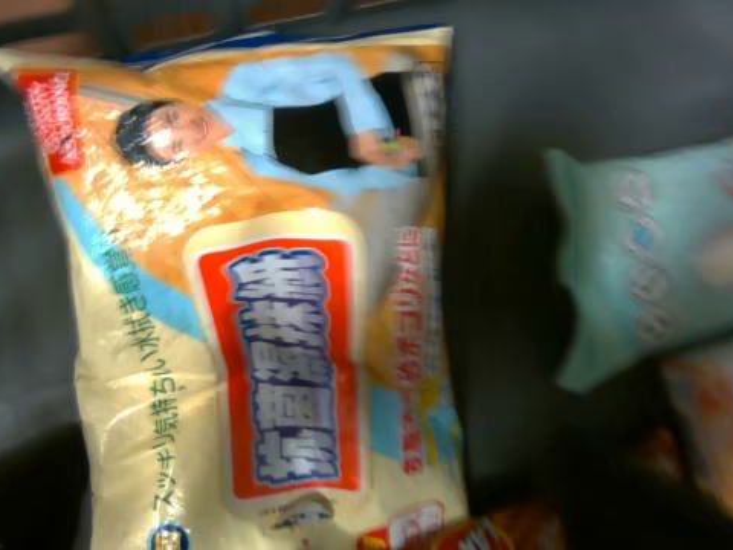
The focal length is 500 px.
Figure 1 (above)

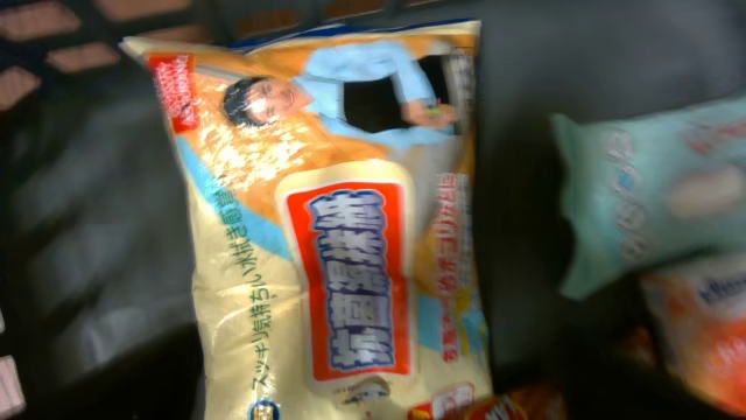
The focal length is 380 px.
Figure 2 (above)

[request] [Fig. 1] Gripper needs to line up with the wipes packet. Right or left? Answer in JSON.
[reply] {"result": "right"}
